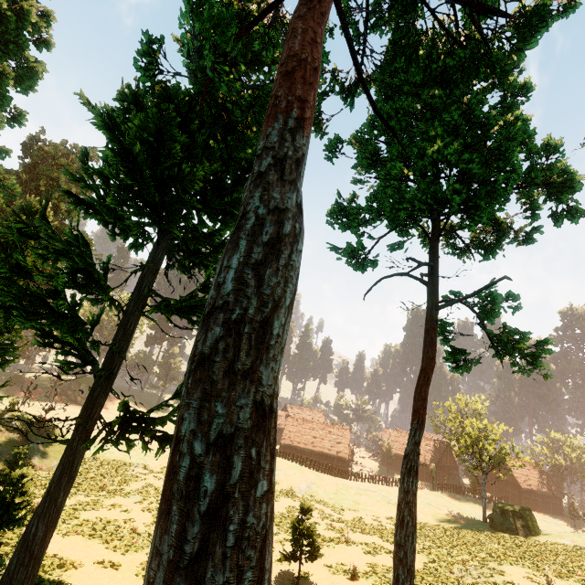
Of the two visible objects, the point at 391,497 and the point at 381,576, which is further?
the point at 391,497

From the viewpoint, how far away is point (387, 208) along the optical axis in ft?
37.9

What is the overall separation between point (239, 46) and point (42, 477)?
32.9m

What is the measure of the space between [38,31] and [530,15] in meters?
19.2

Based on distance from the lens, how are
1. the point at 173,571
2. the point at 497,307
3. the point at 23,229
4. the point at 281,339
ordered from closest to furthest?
the point at 173,571
the point at 281,339
the point at 23,229
the point at 497,307

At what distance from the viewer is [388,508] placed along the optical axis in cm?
3347

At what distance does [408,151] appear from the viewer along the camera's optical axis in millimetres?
13445

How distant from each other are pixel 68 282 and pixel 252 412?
13.7 metres

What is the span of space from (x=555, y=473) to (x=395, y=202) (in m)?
82.1

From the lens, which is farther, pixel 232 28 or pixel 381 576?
pixel 381 576

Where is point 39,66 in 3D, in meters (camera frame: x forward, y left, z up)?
(12.64, 10.92, 9.78)

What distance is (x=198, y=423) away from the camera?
2.46m

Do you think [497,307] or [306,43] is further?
[497,307]

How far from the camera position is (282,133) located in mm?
4285

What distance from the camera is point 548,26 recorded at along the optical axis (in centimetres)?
1039

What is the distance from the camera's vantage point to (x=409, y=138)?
16078 millimetres

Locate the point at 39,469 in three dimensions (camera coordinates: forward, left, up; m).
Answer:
(24.53, 21.20, -14.83)

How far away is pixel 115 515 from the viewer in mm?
19391

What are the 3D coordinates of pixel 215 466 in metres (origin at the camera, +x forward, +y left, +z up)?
(2.35, 0.62, -1.40)

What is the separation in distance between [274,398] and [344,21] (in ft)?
37.6

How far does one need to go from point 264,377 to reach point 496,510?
39.2 meters

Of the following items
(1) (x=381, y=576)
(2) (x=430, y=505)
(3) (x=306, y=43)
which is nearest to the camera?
(3) (x=306, y=43)

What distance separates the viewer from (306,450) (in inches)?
2053
